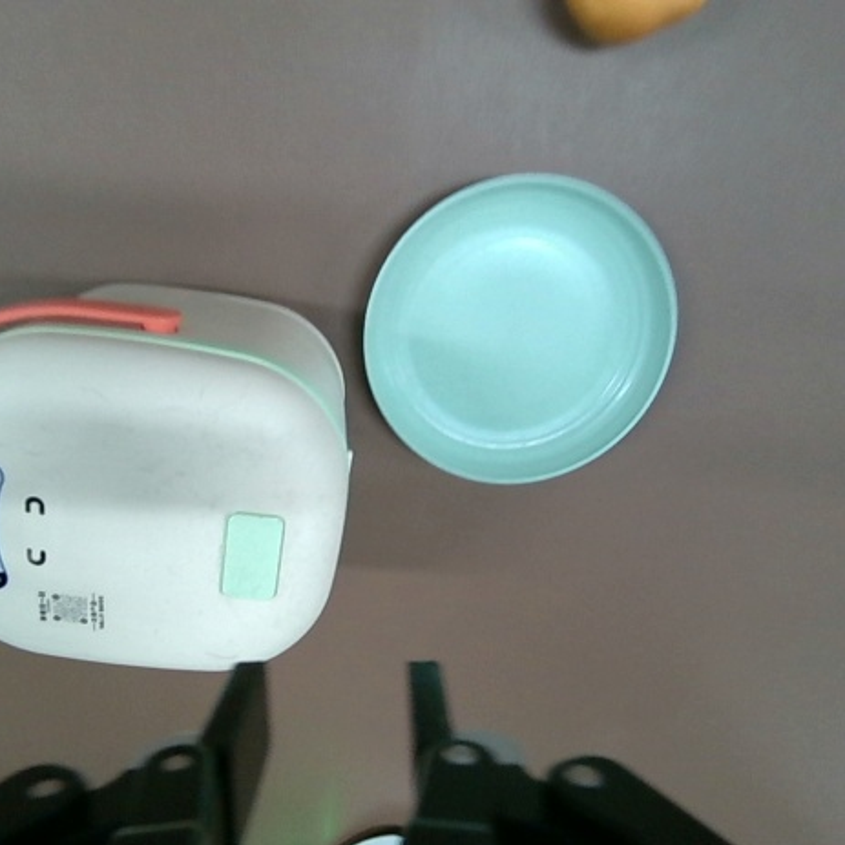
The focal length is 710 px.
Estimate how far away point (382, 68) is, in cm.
40.5
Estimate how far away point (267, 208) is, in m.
0.432
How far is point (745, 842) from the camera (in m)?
0.670
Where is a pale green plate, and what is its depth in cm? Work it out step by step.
Location: (519, 329)
Endpoints: (449, 471), (591, 185)
Size in pixels = √((591 − 449)² + (471 − 185)²) = 319 px
Actual size ≈ 20.2 cm
Distance from the camera = focal length × actual size ÷ size in pixels = 710 × 20.2 ÷ 319 = 45.0 cm
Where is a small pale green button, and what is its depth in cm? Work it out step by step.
Location: (252, 561)
Endpoints: (225, 553), (280, 559)
Size in pixels = √((280 − 225)² + (559 − 553)²) = 55 px
Actual size ≈ 2.4 cm
Distance from the camera = focal length × actual size ÷ size in pixels = 710 × 2.4 ÷ 55 = 31.0 cm
